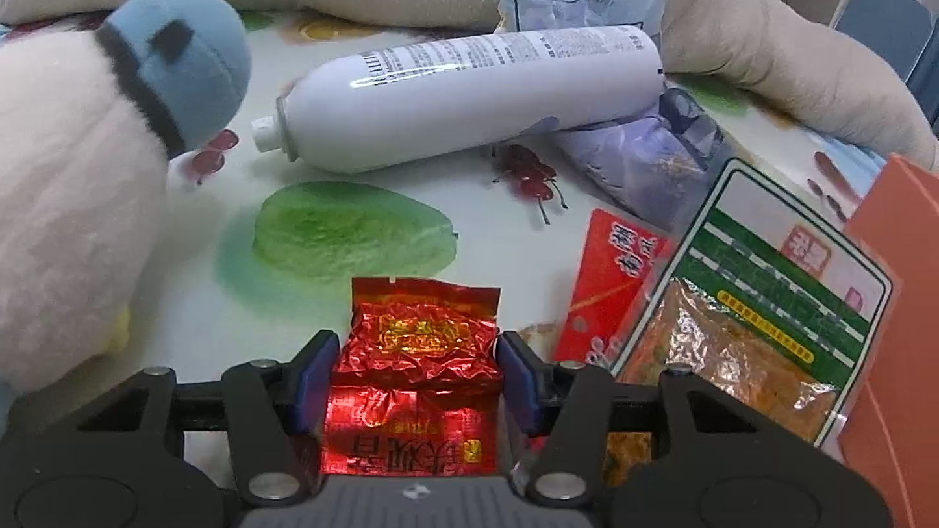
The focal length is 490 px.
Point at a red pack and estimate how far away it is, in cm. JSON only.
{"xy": [415, 340], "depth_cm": 14.9}
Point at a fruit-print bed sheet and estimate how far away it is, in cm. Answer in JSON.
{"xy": [349, 229], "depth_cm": 22.0}
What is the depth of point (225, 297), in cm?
18.4
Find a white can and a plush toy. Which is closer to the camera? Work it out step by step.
White can: pixel (472, 97), depth ~ 22.6 cm
Plush toy: pixel (30, 184), depth ~ 8.7 cm
Compare the depths: 8.7 < 22.6
Closer: plush toy
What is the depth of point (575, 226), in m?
0.248
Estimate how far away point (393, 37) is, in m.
0.368
